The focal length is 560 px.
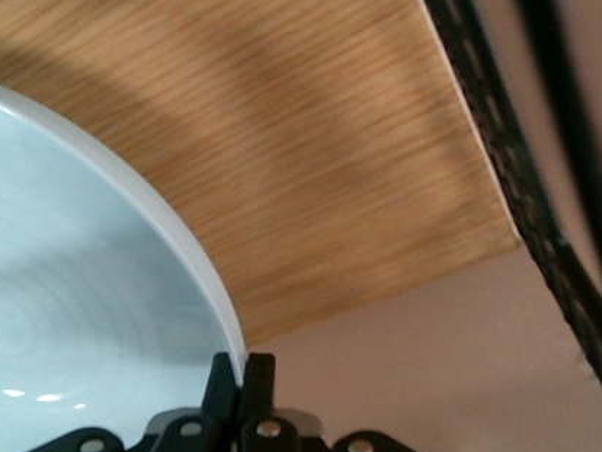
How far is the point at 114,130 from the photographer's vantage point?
155 millimetres

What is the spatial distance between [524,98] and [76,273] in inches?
10.24

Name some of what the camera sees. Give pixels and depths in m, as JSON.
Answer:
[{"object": "wooden shelf", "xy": [295, 125], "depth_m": 0.154}]

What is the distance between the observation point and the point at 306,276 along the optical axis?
186mm

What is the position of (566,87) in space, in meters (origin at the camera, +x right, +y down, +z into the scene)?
(0.148, -0.077, 0.313)

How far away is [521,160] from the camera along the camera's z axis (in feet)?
1.116

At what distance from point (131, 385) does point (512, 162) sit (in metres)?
0.255

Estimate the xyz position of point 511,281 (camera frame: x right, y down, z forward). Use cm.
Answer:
(14.4, 3.8, 39.4)

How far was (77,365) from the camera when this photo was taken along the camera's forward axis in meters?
0.193

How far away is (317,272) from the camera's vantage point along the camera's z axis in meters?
0.184

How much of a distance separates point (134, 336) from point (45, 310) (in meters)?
0.030

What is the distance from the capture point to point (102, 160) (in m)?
0.128

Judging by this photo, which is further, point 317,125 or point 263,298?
point 263,298

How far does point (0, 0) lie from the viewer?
0.435 feet

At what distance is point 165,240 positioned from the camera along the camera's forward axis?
13.5cm

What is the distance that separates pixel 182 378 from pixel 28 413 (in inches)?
2.83

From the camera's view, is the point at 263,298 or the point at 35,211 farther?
the point at 263,298

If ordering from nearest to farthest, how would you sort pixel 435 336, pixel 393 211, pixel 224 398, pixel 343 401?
pixel 224 398
pixel 393 211
pixel 435 336
pixel 343 401
